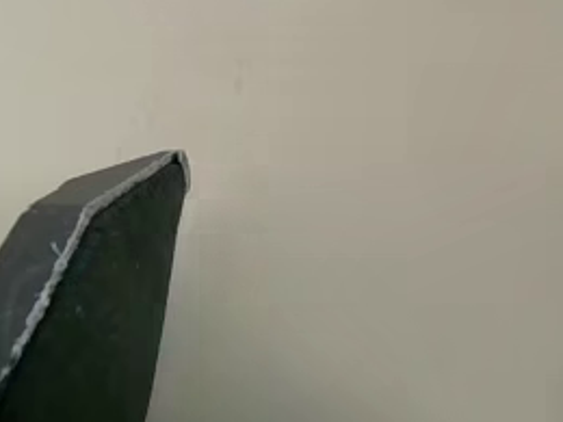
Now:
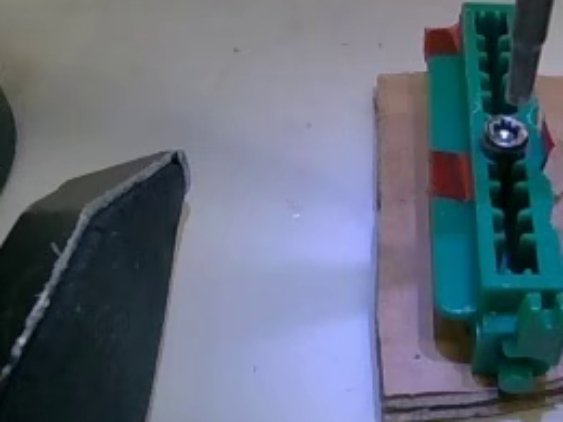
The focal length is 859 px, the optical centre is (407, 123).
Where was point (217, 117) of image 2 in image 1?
out of view
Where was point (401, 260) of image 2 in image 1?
out of view
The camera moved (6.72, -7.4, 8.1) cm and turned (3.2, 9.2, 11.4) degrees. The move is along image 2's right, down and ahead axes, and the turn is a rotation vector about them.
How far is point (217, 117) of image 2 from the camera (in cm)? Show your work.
In image 1: out of view, so can't triangulate
Depth by eye: about 11.6 cm
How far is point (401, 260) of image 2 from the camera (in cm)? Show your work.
In image 1: out of view, so can't triangulate
Depth by eye: about 9.9 cm
